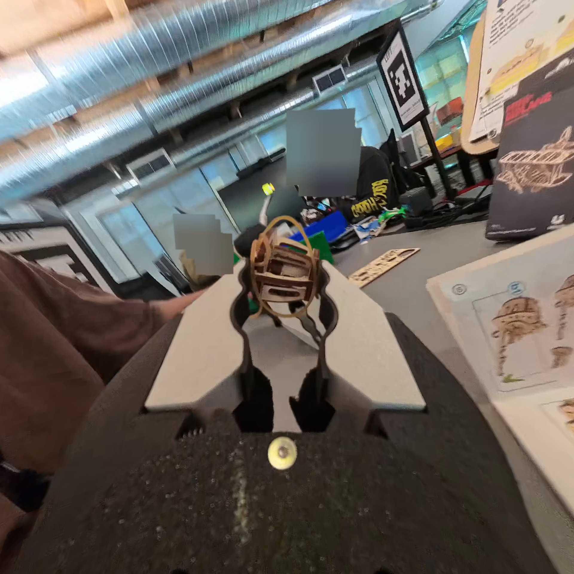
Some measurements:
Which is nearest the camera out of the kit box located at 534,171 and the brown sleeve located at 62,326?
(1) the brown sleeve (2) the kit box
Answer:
2
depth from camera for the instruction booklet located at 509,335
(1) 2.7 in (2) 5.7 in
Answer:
2
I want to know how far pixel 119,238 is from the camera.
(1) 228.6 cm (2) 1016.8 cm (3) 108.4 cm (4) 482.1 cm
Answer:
4
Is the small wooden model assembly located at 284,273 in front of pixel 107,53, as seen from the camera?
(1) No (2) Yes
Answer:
2
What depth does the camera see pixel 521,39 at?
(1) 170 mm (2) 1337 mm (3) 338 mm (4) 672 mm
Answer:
3
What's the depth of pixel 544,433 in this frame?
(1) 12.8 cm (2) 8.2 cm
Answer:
1
